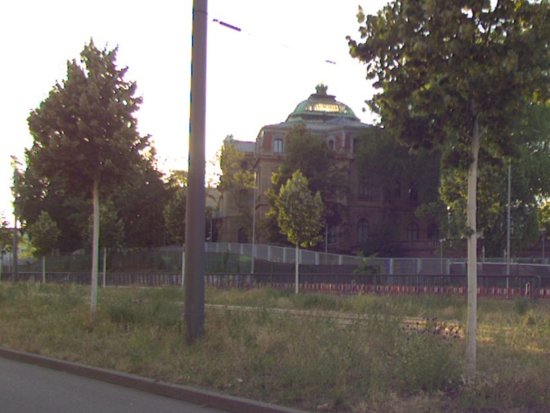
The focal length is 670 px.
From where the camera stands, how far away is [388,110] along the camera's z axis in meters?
7.74

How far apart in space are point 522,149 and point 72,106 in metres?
10.2

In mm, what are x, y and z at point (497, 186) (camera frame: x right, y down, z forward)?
(8110, -727, 23619)

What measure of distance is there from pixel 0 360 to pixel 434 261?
1775 inches

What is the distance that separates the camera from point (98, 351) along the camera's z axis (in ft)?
36.0

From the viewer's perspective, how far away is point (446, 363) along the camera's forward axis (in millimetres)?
7017

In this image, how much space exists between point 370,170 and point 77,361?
2614 inches

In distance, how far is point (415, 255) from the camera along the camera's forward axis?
67.0 metres

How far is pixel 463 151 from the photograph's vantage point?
7694 millimetres

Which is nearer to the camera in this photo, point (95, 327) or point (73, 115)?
point (95, 327)

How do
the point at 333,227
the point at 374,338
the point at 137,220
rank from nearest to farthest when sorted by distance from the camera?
the point at 374,338 < the point at 333,227 < the point at 137,220

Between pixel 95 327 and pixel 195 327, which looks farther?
pixel 95 327

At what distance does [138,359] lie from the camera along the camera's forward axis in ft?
29.8

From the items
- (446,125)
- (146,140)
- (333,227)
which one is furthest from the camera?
(333,227)

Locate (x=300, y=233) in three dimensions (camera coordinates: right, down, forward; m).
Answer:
(1.24, 1.22, 30.69)

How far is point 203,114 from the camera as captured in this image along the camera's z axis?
12214mm

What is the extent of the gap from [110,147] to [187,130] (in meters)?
2.95

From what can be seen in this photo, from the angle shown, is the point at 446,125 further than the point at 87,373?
No

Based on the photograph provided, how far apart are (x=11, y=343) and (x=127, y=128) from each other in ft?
15.5

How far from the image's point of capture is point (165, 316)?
15.4 m

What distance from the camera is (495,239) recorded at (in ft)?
171

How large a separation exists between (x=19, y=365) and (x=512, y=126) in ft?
26.9

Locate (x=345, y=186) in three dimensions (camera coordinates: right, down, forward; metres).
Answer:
(7.38, -1.97, 69.11)
